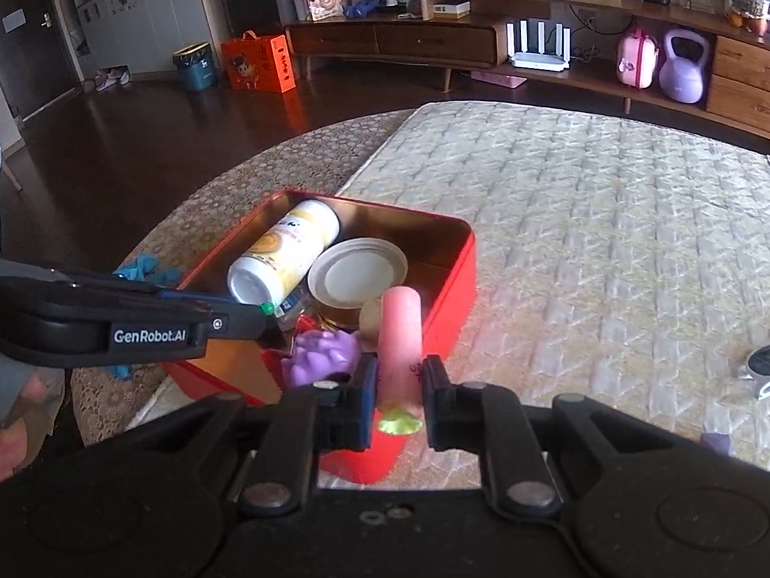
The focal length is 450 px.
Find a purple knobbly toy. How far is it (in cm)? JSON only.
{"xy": [321, 354], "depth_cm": 25.3}
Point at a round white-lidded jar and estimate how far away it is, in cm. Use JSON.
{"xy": [264, 275], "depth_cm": 29.5}
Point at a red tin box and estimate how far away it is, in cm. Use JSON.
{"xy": [438, 245], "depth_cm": 34.0}
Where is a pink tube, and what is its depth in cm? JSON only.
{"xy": [402, 335], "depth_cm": 14.9}
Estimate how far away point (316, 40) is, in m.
2.027
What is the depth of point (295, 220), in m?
0.343
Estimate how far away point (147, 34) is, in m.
2.771
